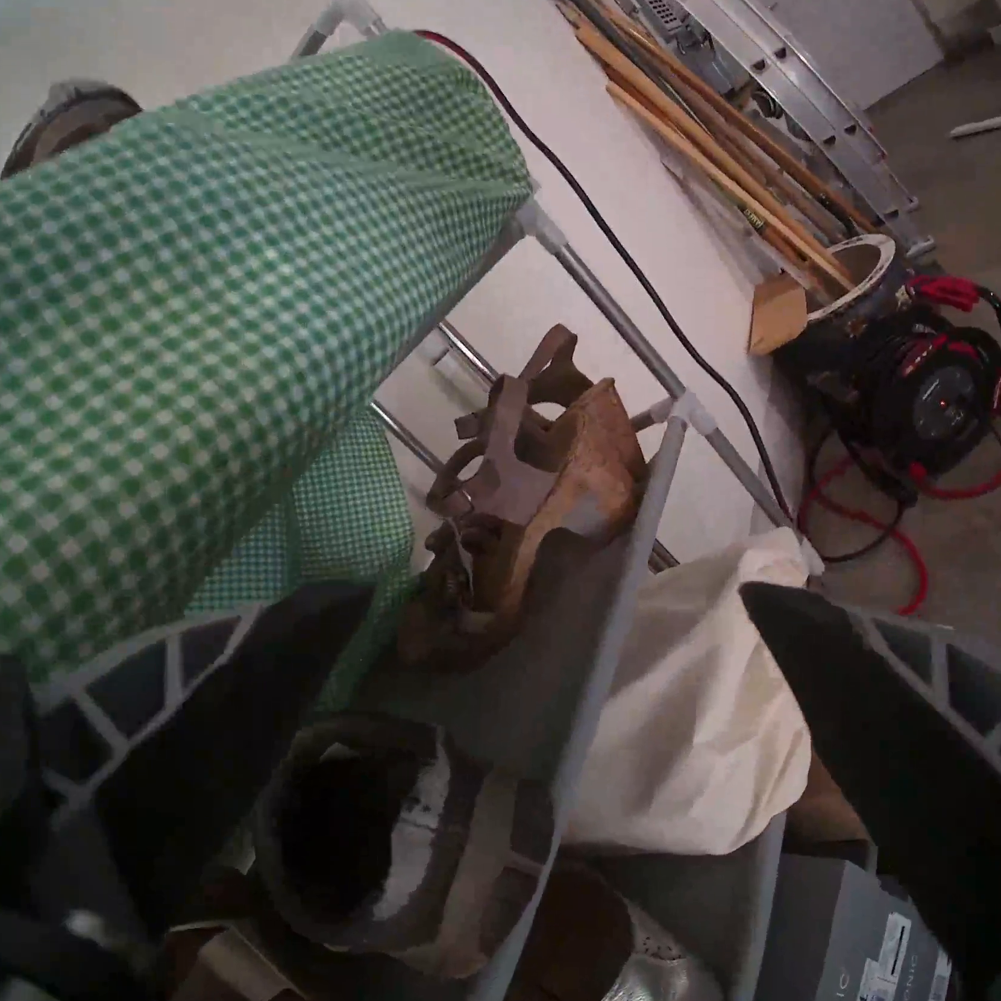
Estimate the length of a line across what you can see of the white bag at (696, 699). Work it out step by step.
Physical span ≈ 19.5 cm
Edges: (681, 853), (712, 555)
Span in pixels = sqrt((712 - 681)^2 + (853 - 555)^2) = 300 px
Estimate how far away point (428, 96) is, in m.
0.284
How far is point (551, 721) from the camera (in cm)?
26.6
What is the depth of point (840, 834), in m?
0.396
